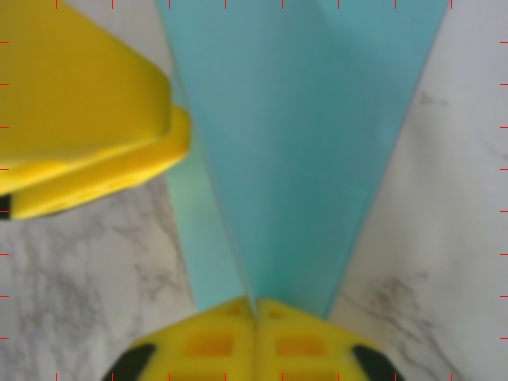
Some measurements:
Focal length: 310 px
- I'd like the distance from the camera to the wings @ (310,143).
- 9.4cm
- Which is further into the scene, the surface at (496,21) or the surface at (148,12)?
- the surface at (148,12)
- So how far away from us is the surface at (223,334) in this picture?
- 7.0cm
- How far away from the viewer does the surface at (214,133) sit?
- 11.8cm
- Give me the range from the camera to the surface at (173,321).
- 12.4cm
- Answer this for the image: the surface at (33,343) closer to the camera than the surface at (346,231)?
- no
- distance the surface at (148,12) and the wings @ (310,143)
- 12.6cm
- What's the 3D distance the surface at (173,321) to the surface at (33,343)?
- 16.0cm
